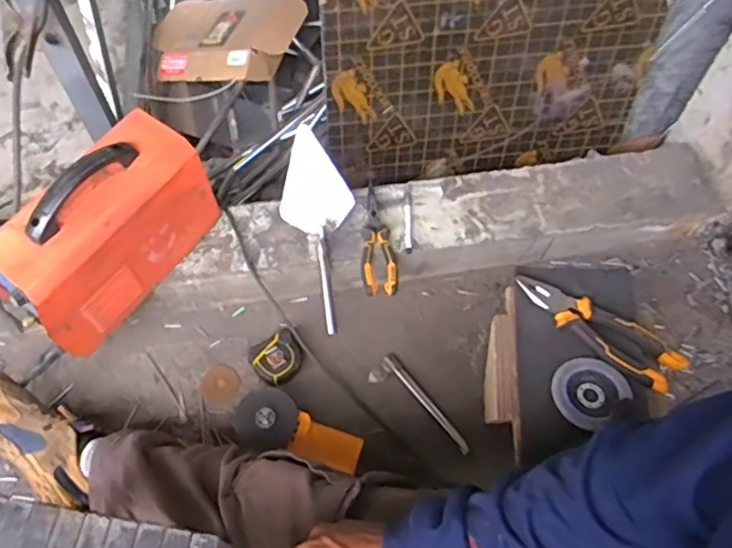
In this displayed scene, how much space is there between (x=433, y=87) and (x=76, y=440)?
79.4 cm

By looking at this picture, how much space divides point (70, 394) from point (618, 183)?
1.00 metres

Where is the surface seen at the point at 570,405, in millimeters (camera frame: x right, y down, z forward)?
(219, 142, 677)

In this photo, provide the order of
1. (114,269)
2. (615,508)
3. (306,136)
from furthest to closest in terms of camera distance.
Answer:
(306,136) → (114,269) → (615,508)

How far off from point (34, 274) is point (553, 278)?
0.66 meters

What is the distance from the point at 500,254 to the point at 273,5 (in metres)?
0.82

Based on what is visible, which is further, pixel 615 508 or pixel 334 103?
pixel 334 103

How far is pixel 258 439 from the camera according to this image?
2.844ft

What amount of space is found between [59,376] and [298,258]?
0.46m

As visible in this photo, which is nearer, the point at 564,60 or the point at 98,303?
the point at 98,303

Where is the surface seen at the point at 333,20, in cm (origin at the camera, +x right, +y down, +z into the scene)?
(-5.0, -38.7, 92.6)

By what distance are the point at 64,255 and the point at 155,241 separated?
0.484 feet

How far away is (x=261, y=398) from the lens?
35.25 inches

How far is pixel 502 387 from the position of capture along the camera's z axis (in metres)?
0.73

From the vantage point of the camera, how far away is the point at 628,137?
1.22m

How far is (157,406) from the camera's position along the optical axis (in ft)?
3.25

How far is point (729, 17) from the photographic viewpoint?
1069 mm

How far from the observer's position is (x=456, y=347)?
1.04 meters

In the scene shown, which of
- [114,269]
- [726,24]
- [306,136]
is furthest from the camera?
[726,24]

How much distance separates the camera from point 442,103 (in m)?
1.07

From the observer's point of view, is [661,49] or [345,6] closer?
[345,6]

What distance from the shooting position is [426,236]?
40.72 inches

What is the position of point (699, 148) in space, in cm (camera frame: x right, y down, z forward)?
(57.9, -22.0, 111.0)
